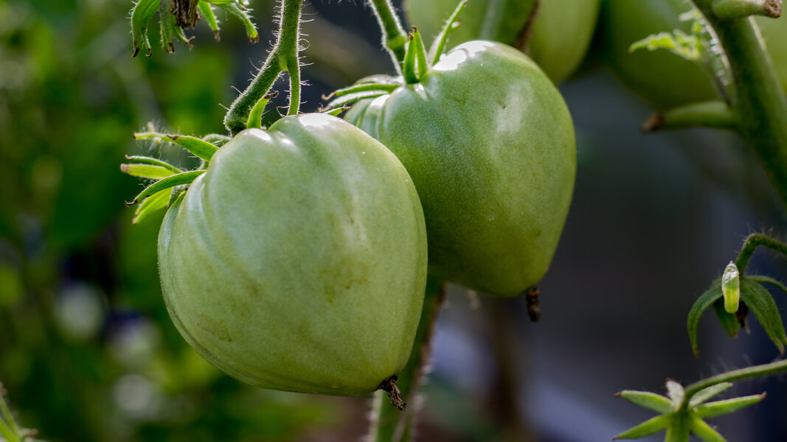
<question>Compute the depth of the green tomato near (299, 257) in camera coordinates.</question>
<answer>29.6 cm.</answer>
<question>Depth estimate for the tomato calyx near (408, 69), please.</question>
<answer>35.5 cm.</answer>
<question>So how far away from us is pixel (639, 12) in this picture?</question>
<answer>44.4 cm.</answer>
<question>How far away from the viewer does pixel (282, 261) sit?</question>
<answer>29.6 cm.</answer>
